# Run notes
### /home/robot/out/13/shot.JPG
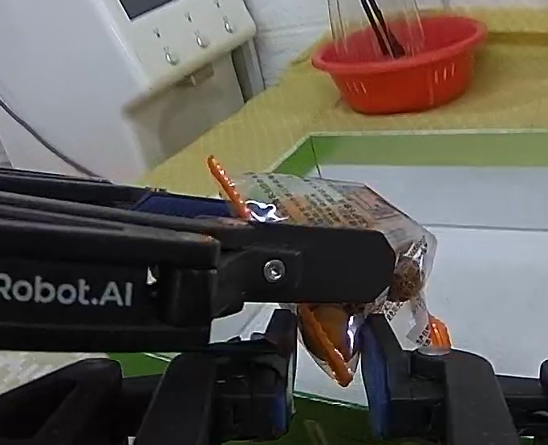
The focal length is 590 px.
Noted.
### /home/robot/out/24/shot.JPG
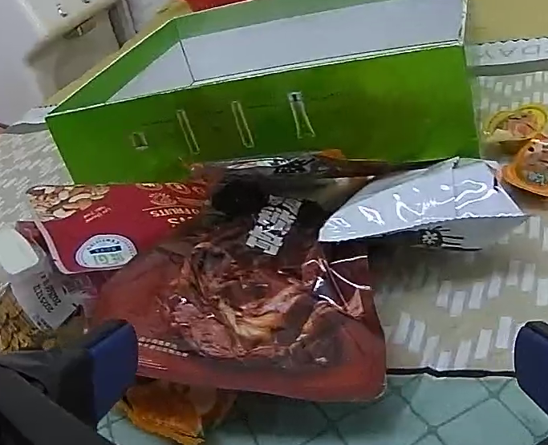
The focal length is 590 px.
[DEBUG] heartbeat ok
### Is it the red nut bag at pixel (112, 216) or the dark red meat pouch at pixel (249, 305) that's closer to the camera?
dark red meat pouch

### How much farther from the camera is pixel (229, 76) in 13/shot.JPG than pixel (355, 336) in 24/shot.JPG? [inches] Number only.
25.9

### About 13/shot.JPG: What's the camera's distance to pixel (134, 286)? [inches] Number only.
3.5

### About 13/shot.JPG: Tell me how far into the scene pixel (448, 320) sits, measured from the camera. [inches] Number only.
12.0

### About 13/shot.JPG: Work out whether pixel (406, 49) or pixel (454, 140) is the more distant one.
pixel (406, 49)

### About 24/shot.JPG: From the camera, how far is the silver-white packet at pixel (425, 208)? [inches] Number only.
8.8

